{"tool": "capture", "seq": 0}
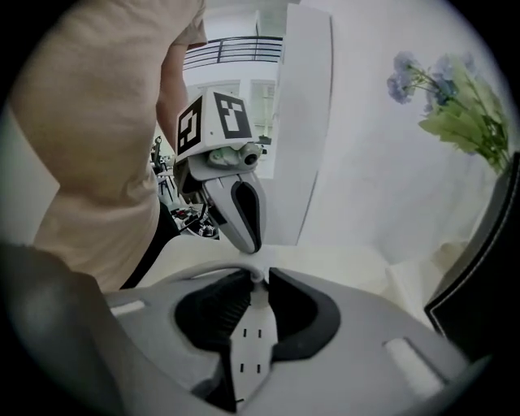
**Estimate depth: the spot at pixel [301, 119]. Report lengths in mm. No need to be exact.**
548 millimeters

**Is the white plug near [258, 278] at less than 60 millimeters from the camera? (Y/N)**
N

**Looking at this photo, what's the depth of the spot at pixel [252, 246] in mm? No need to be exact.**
142 millimeters

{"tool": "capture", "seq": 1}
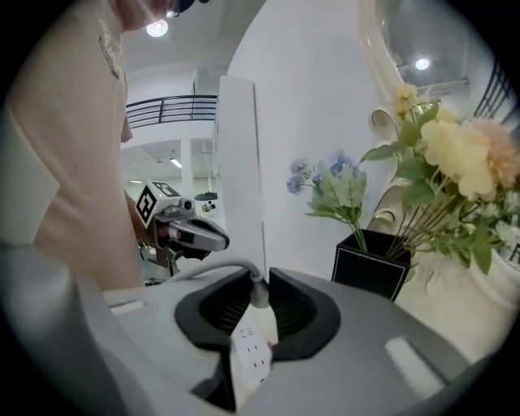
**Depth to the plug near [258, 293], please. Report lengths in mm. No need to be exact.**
98 millimeters

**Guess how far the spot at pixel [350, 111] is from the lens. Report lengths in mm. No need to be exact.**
235 millimeters

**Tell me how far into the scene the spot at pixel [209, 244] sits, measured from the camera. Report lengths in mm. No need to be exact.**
183 millimeters

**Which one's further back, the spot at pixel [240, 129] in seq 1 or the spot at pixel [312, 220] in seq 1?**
The spot at pixel [240, 129] in seq 1

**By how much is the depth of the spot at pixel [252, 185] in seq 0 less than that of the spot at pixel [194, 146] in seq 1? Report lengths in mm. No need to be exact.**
2704 millimeters

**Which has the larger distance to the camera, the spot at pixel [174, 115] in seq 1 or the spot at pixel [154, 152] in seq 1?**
The spot at pixel [154, 152] in seq 1

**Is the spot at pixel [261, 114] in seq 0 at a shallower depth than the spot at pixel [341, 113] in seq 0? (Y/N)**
N

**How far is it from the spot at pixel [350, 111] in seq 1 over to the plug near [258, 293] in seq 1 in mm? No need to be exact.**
446 millimeters

